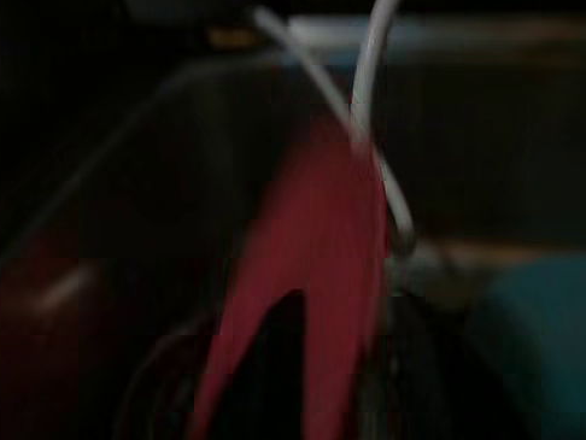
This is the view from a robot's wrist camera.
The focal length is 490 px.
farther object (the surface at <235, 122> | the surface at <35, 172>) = the surface at <235, 122>
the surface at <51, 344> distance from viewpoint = 25.6 centimetres
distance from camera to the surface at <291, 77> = 36.1 centimetres
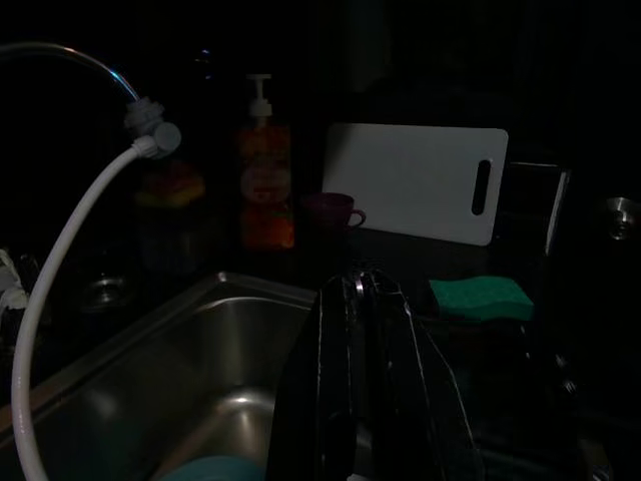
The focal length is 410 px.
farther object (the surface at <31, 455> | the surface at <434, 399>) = the surface at <31, 455>
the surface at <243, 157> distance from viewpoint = 59.9 centimetres
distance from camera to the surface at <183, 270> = 58.3 centimetres
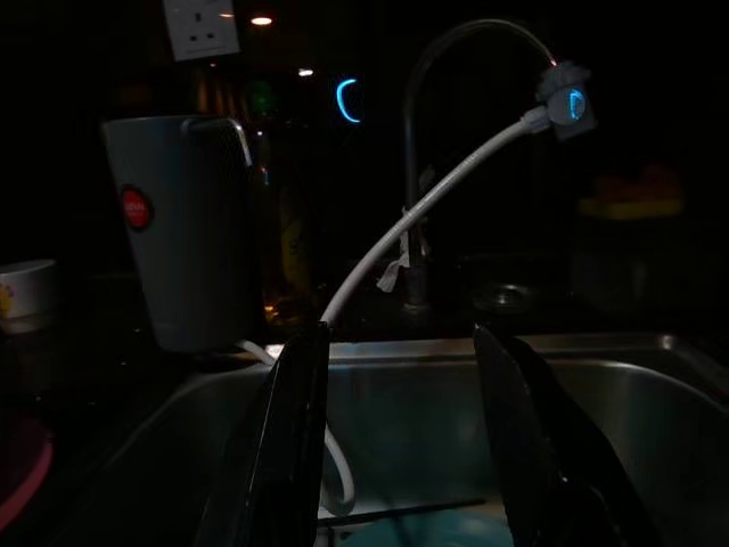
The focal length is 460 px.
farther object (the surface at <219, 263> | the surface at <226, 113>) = the surface at <226, 113>
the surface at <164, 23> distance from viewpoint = 54.1 centimetres
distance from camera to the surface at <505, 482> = 8.1 centimetres
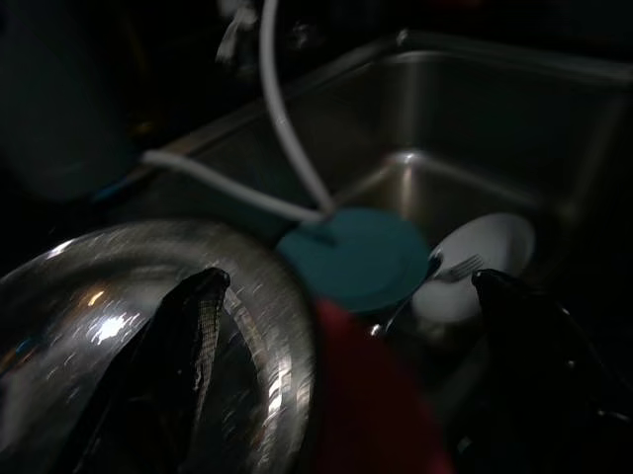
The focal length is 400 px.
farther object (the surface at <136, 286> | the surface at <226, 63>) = the surface at <226, 63>
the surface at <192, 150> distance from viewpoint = 44.0 centimetres
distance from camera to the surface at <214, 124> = 46.1 centimetres
